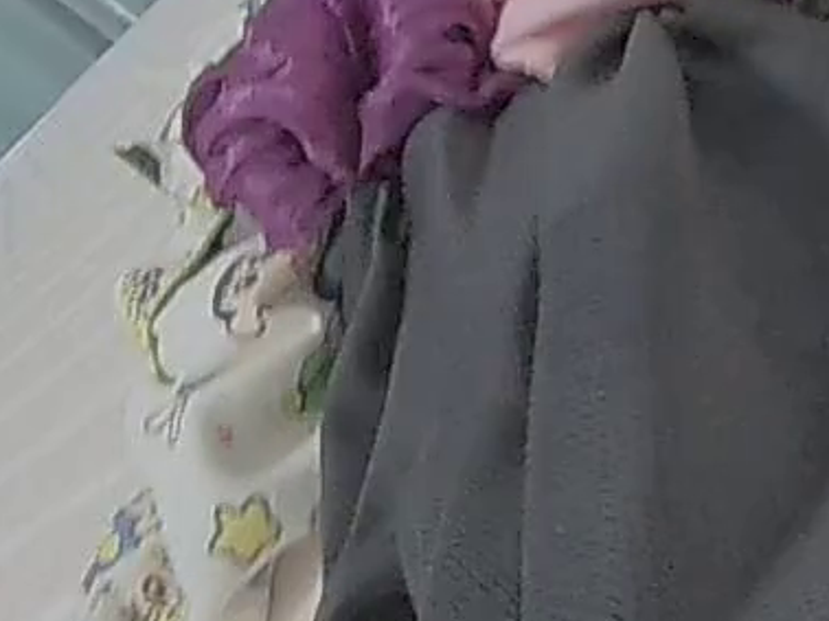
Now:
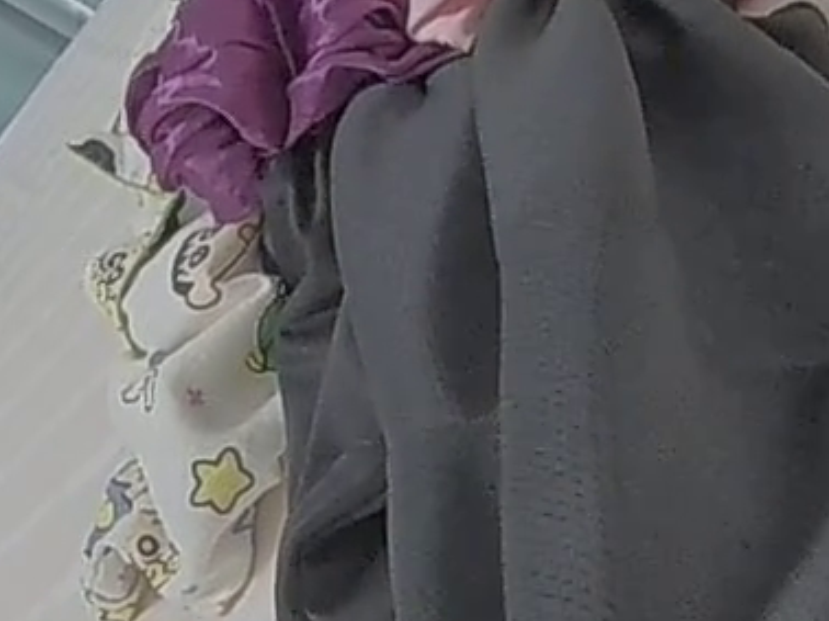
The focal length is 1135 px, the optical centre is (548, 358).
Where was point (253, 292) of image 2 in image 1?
[301, 329]
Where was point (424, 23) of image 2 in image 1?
[512, 46]
